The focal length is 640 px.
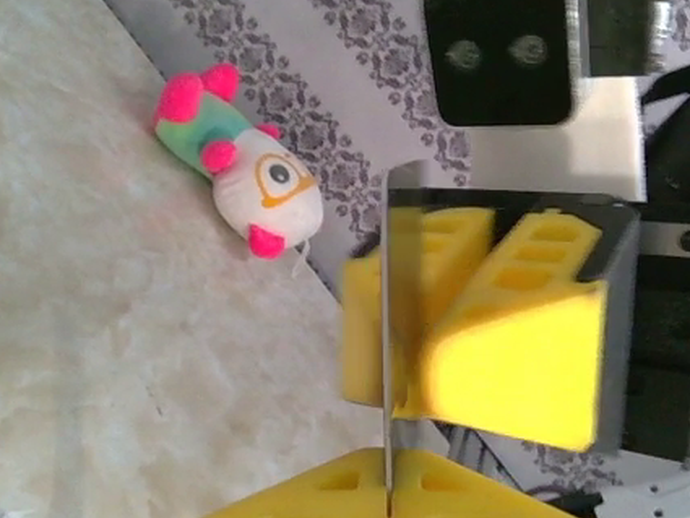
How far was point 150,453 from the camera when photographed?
37.6cm

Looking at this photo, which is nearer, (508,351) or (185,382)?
(508,351)

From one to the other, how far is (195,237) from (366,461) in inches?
19.44

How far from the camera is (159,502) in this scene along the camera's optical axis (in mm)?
359

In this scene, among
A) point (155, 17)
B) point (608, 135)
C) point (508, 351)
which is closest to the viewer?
point (508, 351)

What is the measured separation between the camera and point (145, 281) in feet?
1.547

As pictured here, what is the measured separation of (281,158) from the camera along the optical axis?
0.607 m

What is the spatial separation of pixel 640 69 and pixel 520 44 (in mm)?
33

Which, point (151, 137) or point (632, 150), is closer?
point (632, 150)

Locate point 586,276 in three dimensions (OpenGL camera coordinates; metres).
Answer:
(0.046, -0.003, -0.119)

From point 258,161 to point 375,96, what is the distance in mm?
197

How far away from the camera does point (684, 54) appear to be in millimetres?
582

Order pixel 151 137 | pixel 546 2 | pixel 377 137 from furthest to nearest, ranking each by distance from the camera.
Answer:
pixel 377 137 > pixel 151 137 > pixel 546 2

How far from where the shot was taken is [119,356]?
40.6 cm

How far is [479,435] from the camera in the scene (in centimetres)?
76.6

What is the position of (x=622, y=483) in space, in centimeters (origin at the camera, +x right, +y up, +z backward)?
(32.0, -25.8, -71.7)

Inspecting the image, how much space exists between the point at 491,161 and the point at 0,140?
1.250 ft

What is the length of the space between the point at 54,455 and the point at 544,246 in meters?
0.289

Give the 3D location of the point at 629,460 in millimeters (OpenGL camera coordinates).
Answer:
(325, -230, -710)

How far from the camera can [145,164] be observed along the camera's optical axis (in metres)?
0.573

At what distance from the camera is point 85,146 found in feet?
1.708

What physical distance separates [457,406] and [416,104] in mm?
632

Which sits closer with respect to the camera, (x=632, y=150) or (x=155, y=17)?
(x=632, y=150)
